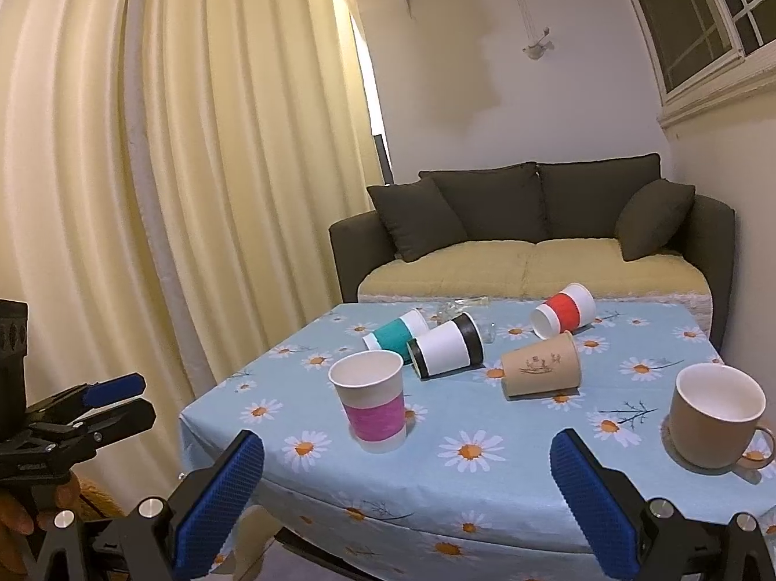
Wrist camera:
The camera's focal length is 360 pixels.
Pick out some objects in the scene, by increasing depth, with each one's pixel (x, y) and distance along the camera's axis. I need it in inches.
- red white paper cup: [368, 384], 12.4 in
- brown paper cup: [553, 364], 14.5 in
- white black paper cup: [455, 344], 18.2 in
- red white paper cup: [573, 308], 19.6 in
- teal white paper cup: [395, 335], 20.2 in
- dark grey pillow: [655, 212], 33.6 in
- dark grey pillow: [583, 200], 47.8 in
- dark grey pillow: [418, 218], 51.4 in
- dark grey pillow: [505, 203], 53.8 in

